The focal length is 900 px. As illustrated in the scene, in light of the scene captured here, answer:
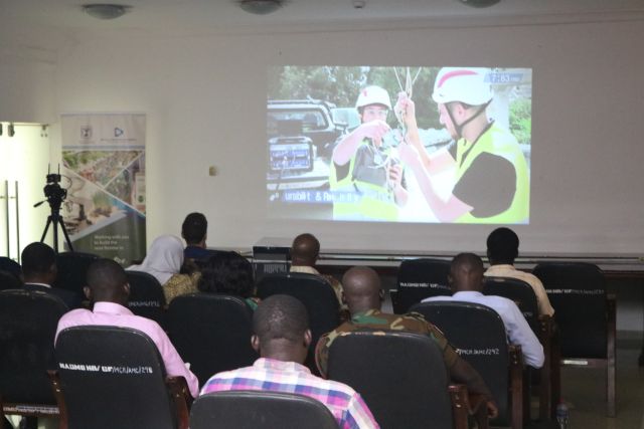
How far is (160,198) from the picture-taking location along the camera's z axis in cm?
908

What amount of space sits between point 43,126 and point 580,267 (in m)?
5.98

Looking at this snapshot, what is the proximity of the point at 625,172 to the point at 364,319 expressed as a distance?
5643 mm

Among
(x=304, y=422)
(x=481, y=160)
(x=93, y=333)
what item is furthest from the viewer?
(x=481, y=160)

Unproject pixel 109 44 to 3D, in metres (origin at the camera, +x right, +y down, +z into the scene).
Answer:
(-2.13, -1.71, 9.00)

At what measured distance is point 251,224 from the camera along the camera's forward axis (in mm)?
8938

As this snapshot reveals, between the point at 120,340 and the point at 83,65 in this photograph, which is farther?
the point at 83,65

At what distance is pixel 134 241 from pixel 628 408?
506 cm

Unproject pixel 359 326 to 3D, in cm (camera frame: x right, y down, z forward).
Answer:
(13, 40, 319)

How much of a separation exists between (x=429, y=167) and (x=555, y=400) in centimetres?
374

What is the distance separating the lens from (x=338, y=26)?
8.55 meters

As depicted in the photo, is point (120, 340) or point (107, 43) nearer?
point (120, 340)

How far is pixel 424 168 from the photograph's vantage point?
8.61m

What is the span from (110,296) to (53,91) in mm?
6048

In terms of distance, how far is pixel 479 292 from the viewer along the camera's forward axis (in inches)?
162

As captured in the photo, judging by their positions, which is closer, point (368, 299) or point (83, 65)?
point (368, 299)

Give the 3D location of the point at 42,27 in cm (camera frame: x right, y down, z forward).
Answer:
(-265, -178, 853)

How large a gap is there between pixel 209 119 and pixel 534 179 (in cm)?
321

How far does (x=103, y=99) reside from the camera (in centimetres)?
905

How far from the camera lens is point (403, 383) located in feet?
10.1

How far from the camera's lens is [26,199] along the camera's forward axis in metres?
8.95

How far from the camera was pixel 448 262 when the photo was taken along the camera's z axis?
5.36 meters

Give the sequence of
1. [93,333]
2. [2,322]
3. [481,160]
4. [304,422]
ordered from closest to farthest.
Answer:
1. [304,422]
2. [93,333]
3. [2,322]
4. [481,160]
